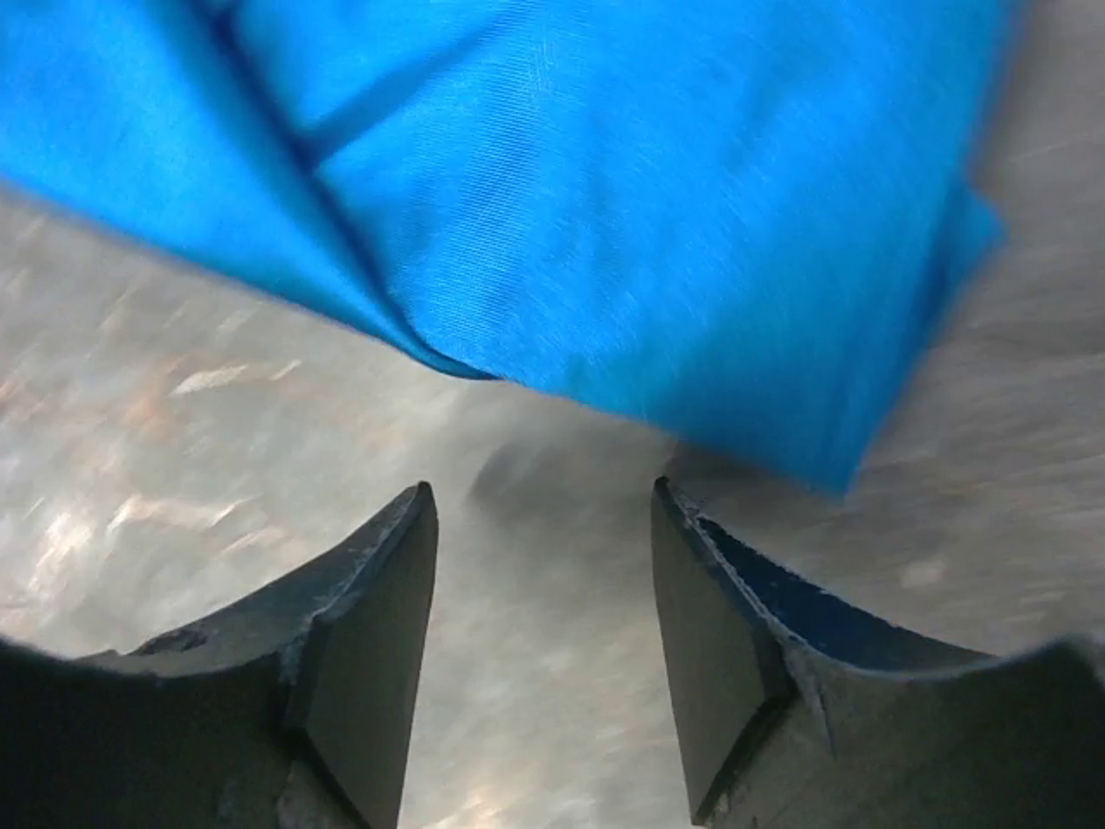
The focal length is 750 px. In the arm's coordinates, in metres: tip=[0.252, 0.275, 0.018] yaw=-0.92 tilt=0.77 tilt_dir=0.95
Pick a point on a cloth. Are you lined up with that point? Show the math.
Cloth: pixel (622, 199)
Going straight down, the gripper lands at: (557, 487)
Gap right in the image: about 0.014 m
Gap up in the image: about 0.058 m
Image right, in the arm's axes = (cos(yaw), sin(yaw)) = (cos(-0.92), sin(-0.92)) = (0.606, -0.796)
Image up, in the arm's axes = (-sin(yaw), cos(yaw)) = (0.796, 0.606)
Move = gap right * image right + gap up * image up = 0.014 * (0.606, -0.796) + 0.058 * (0.796, 0.606) = (0.055, 0.024) m
Goal = tip + move = (0.252, 0.275) + (0.055, 0.024) = (0.307, 0.299) m
Distance to move = sqrt(0.055^2 + 0.024^2) = 0.060 m
Lined up (within 0.02 m)? 0.060 >= 0.02, so no
